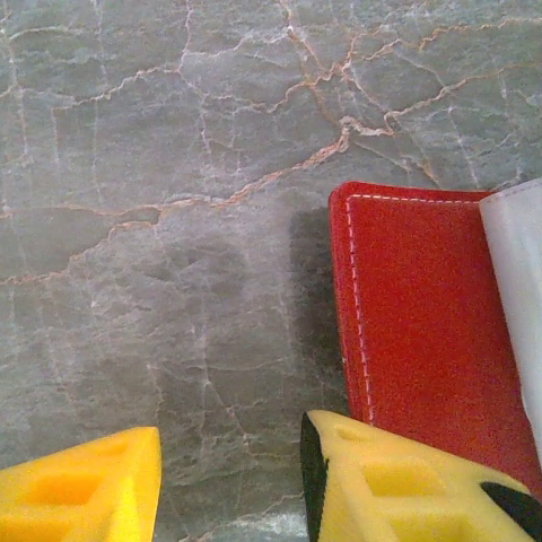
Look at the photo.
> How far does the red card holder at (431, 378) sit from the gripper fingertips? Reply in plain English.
The separation between the fingertips and the red card holder measures 52mm.
